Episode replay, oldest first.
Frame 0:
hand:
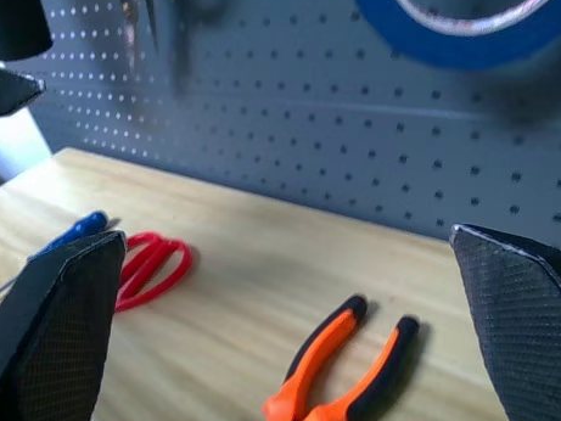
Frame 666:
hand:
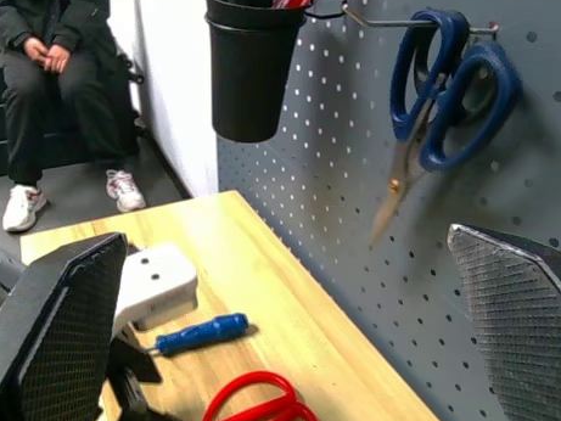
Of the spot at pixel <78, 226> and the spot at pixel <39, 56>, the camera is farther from the spot at pixel <39, 56>.
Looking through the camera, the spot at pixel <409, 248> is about forty centimetres away.
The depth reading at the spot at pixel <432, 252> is thirty-seven centimetres.
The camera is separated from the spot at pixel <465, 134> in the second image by twenty-nine centimetres.
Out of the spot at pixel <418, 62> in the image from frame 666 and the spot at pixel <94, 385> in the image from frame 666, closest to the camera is the spot at pixel <94, 385> in the image from frame 666.
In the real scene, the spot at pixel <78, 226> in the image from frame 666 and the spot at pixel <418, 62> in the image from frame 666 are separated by forty-nine centimetres, point to point.
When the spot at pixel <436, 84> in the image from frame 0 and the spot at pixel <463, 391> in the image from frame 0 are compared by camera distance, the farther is the spot at pixel <436, 84> in the image from frame 0.
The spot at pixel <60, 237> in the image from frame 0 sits forty-five centimetres from the camera.
